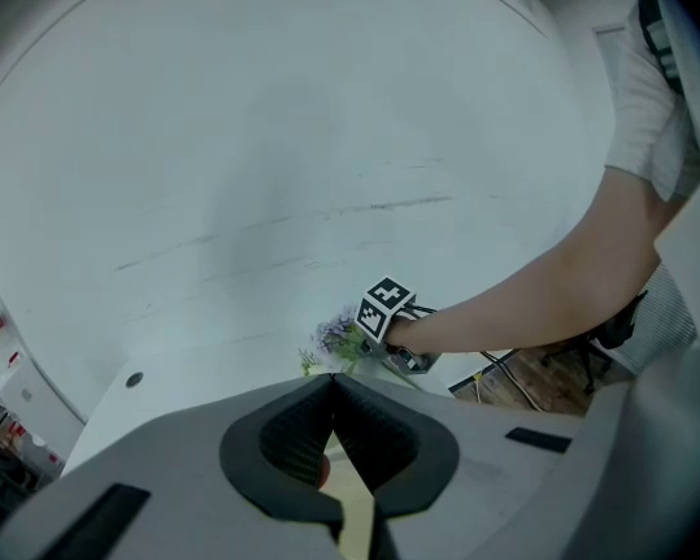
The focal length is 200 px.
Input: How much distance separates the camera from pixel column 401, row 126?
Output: About 45.2 cm.
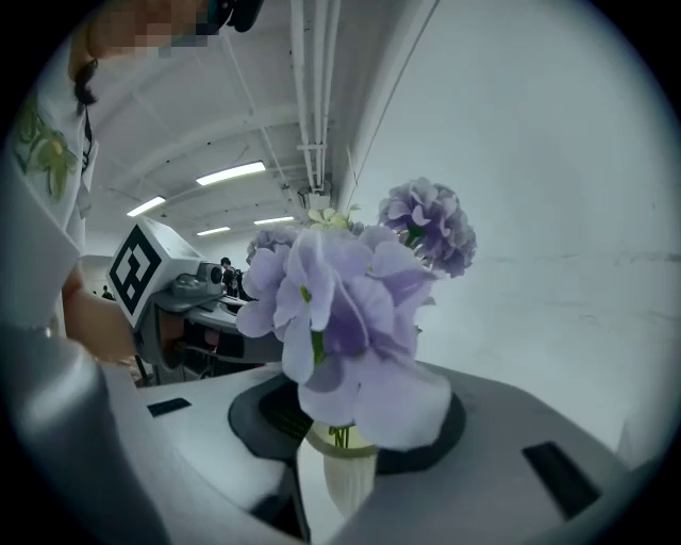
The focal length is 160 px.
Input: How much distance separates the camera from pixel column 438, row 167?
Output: About 59.2 cm.
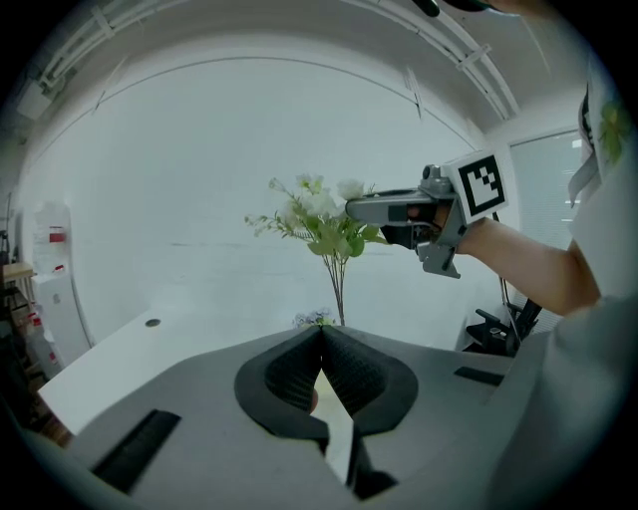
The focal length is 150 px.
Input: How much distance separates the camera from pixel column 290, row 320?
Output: About 64.6 cm.
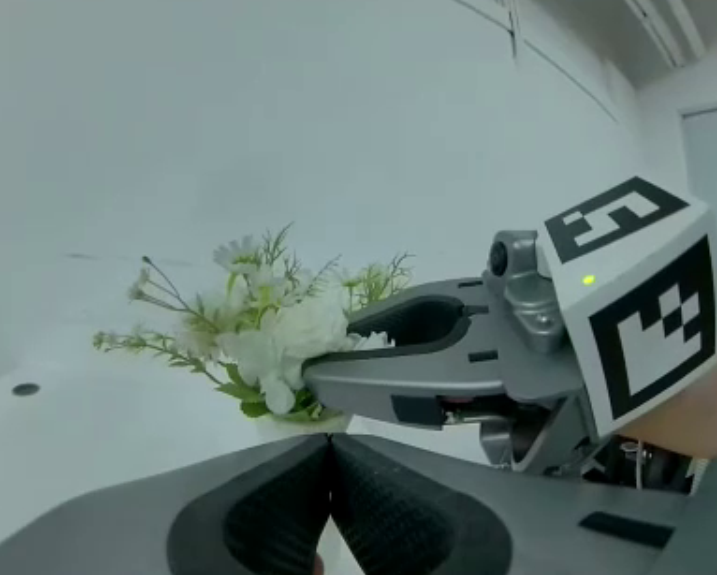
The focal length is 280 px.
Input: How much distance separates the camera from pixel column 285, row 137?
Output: About 67.9 cm.
